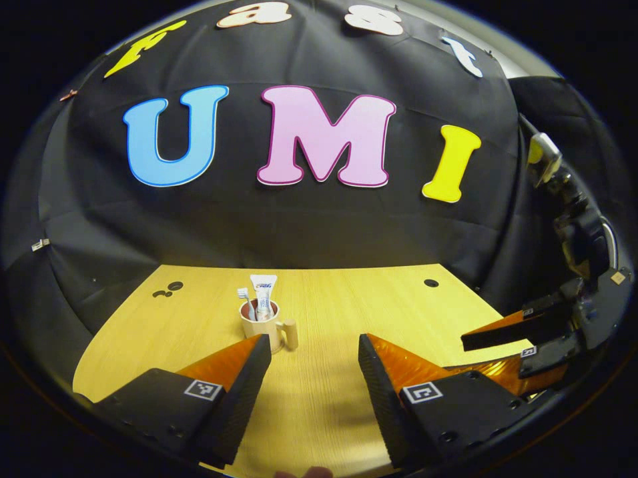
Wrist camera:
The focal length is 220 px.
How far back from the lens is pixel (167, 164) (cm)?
about 42.7 centimetres
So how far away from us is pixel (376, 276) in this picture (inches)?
about 28.2 inches
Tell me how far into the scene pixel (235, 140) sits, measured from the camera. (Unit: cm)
about 44.8 centimetres
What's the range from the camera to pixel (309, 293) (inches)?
about 23.8 inches
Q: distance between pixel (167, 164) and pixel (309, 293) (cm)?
about 57.7 centimetres
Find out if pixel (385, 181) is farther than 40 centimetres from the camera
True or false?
true
